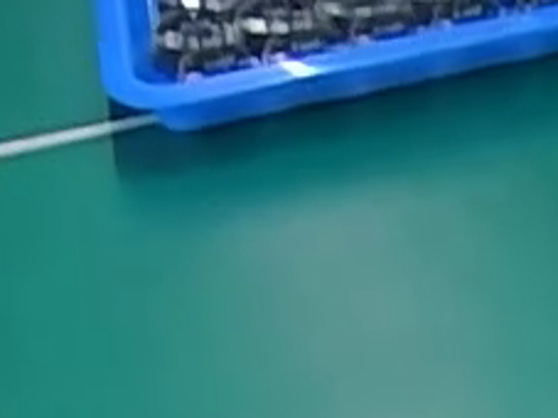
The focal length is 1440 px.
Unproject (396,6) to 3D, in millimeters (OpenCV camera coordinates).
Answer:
(42, -73, 519)

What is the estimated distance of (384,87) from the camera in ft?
1.618

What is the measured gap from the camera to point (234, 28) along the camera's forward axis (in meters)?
0.520

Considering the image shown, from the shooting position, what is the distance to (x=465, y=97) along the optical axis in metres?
0.493

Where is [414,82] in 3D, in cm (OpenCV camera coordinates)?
(4.6, -4.4, 49.4)

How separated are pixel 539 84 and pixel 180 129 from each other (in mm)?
125

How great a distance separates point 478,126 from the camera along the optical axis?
1.591 feet

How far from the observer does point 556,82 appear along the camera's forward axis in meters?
0.497

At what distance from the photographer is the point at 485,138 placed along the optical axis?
1.590 ft

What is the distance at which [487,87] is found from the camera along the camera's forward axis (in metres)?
0.495

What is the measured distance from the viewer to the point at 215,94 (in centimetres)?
47.8

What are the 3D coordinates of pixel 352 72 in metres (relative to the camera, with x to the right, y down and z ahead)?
(0.025, -0.046, 0.485)

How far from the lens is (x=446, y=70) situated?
19.35 inches
